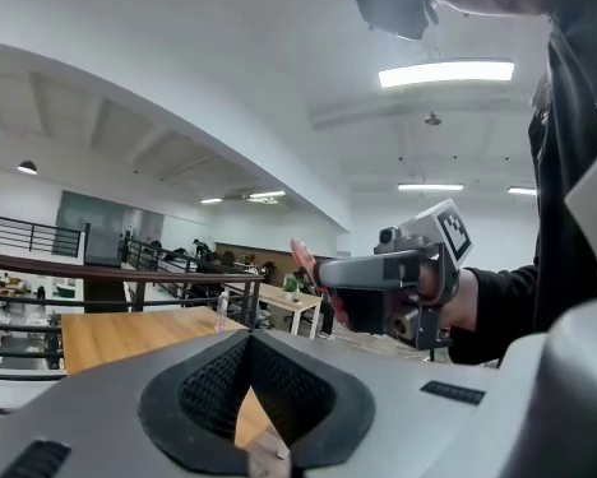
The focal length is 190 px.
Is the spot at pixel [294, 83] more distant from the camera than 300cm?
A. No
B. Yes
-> A.
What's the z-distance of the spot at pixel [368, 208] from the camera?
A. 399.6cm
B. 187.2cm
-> A.
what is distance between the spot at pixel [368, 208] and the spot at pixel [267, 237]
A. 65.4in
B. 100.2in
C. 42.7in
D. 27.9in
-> B.
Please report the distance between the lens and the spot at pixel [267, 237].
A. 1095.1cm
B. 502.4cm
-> B.
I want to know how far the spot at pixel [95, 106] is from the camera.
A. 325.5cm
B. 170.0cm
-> B.
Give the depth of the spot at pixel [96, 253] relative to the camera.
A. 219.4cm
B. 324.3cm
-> B.
